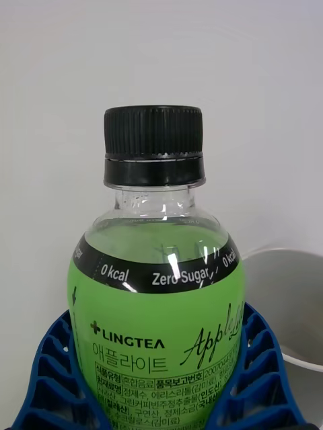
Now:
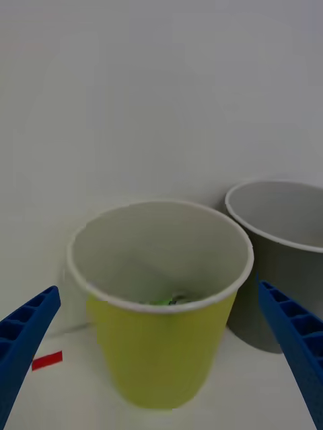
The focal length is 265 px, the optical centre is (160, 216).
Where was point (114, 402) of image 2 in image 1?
out of view
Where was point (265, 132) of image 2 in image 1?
[251, 214]
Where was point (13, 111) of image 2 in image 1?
out of view
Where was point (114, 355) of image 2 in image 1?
out of view
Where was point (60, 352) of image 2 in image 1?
out of view
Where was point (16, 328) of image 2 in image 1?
on the gripper
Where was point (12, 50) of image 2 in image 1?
out of view
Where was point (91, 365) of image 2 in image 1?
out of view
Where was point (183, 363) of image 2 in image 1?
out of view
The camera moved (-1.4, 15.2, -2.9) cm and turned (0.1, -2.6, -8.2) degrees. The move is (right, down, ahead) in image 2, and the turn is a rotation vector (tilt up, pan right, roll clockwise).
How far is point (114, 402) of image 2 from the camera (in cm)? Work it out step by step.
In image 1: out of view, so can't triangulate
Depth by eye ≈ 36.2 cm
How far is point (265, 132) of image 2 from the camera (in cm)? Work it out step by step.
In image 1: (251, 214)
Lens distortion: small
With the camera's turn undone = (251, 214) rotated by (-0.1, 2.6, 8.2) degrees = (264, 229)
Disparity in y = 229 - 132 = 97 px
Pixels from centre = 229 - 216 = 13 px
Depth = (focal length · move down - pixels from centre · move ahead) / disparity = (265 · 15.2 - 13 · (-2.9)) / 97 = (4028 - (-37.7)) / 97 = 4065.7 / 97 = 41.9 cm
